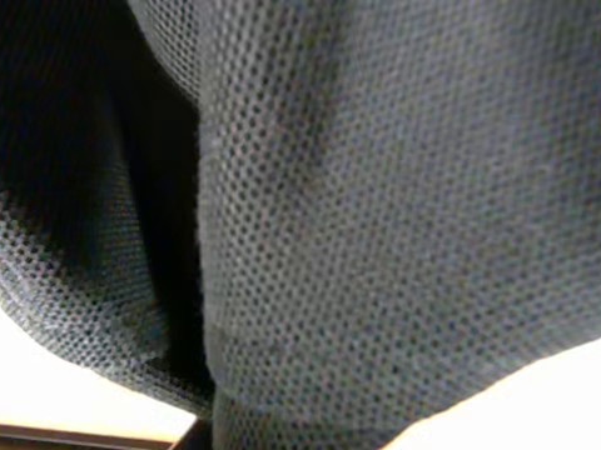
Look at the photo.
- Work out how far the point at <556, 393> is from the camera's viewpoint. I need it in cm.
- 16.0 centimetres
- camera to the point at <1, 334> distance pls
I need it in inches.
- 7.1 inches
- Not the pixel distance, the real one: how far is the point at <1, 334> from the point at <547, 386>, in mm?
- 234 millimetres
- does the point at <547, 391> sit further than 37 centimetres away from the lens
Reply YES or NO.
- NO
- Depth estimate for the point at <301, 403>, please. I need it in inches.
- 2.3 inches
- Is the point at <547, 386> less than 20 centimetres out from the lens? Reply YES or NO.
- YES
